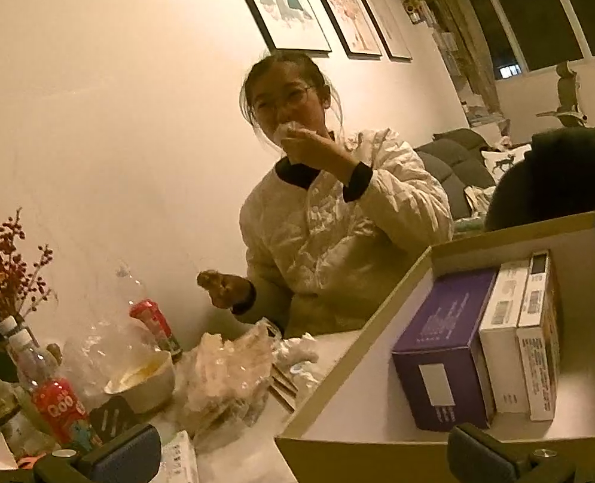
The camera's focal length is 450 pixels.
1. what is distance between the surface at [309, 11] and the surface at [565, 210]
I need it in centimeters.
155.3 centimeters
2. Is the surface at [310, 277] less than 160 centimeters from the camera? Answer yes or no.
yes
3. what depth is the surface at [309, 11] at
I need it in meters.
1.903 meters
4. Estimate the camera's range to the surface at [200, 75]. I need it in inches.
49.6 inches
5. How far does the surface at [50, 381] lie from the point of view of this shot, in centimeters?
50.7 centimeters
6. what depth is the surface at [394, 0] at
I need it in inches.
122.8 inches
